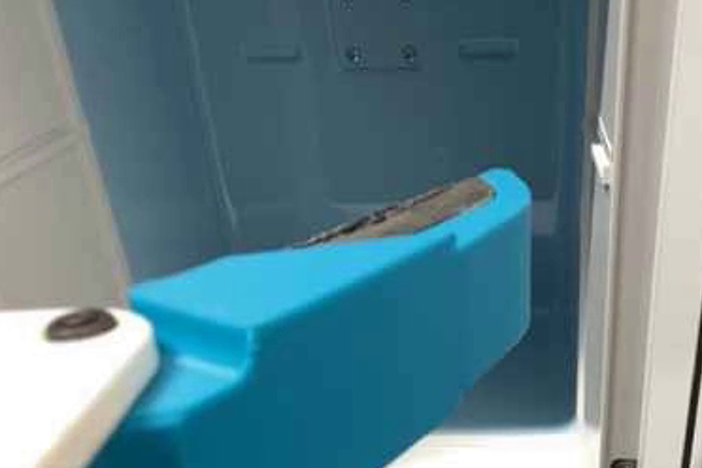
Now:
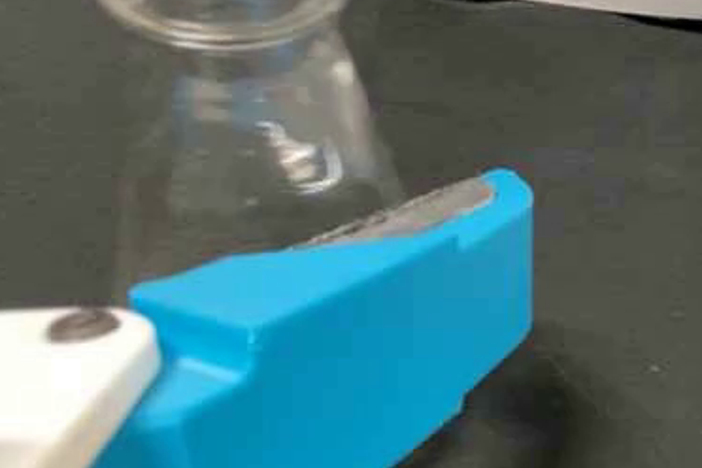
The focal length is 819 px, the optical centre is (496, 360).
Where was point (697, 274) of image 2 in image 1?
out of view
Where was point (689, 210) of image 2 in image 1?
out of view
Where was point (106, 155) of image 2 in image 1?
out of view
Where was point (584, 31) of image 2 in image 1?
out of view
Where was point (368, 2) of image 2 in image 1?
out of view
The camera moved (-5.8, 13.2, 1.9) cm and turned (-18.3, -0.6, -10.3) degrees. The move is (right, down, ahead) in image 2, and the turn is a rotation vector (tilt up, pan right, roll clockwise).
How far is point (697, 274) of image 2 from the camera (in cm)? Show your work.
Match in image 1: out of view, so can't triangulate
Depth: about 25.4 cm
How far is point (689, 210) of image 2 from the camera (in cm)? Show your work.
Match in image 1: out of view, so can't triangulate
Depth: about 27.4 cm
